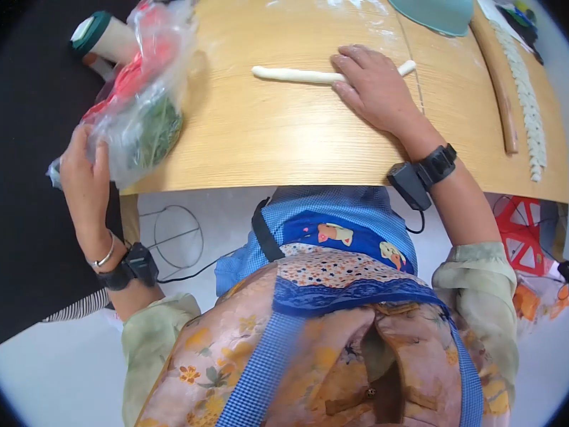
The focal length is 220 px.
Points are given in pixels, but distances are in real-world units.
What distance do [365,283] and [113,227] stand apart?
42.1 cm

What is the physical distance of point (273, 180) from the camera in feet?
1.012

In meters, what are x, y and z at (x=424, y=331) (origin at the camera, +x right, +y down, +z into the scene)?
(0.117, 0.098, 0.136)

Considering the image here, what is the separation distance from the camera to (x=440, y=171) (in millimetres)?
217

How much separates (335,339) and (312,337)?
1.9 cm

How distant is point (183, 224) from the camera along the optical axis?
1.085 meters

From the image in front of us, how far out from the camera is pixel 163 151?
31.6cm

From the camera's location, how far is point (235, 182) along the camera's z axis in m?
0.316

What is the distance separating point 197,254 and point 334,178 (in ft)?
3.187

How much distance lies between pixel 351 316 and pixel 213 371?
124 millimetres

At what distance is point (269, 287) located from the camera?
0.678 ft

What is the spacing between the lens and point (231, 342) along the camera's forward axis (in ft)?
0.522

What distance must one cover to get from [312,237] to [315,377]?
0.848 feet

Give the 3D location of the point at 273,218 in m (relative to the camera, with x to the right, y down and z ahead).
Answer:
(-0.020, 0.010, 0.406)

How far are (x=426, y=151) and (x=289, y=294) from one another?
9.04 inches

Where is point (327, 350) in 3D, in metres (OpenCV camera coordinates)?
(0.031, 0.099, 0.134)

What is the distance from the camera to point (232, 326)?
0.165m

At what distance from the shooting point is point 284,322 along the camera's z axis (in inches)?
6.93
